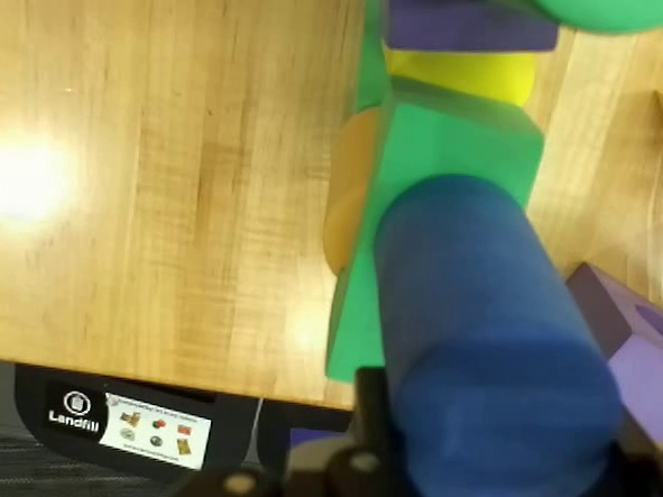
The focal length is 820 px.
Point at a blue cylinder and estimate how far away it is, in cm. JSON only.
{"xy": [497, 371], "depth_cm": 13.4}
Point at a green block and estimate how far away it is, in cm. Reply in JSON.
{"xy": [448, 132], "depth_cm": 19.0}
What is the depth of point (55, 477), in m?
1.711
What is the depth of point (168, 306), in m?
0.423
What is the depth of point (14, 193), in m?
0.400
